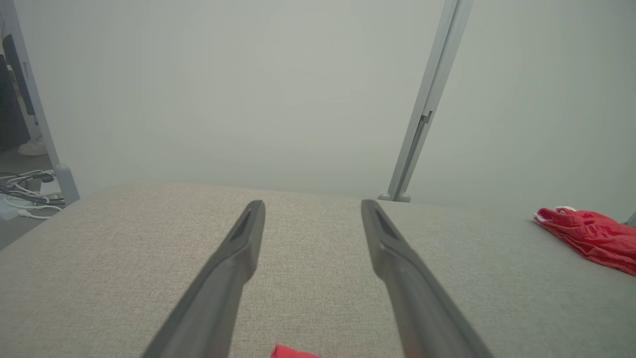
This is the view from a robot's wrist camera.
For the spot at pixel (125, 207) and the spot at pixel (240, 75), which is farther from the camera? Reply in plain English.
The spot at pixel (240, 75).
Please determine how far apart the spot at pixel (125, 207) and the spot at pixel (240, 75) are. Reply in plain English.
0.388 metres or so.
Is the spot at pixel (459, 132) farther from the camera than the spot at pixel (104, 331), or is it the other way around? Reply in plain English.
the spot at pixel (459, 132)
